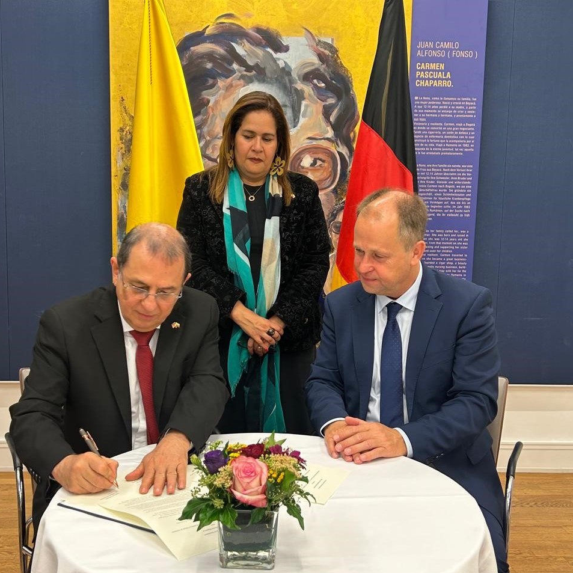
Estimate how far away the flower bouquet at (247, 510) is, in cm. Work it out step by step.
Opposite edges: (188, 501), (313, 501)
True size: about 25.7 cm
Size in pixels = 313 - 188 = 125 px
Focal length: about 670 px
Distance = focal length * true size / size in pixels = 670 * 25.7 / 125 = 137.8 cm
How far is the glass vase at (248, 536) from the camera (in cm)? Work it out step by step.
Opposite edges: (218, 538), (276, 538)
True size: about 12.3 cm
Size in pixels = 276 - 218 = 58 px
Distance = focal length * true size / size in pixels = 670 * 12.3 / 58 = 142.1 cm
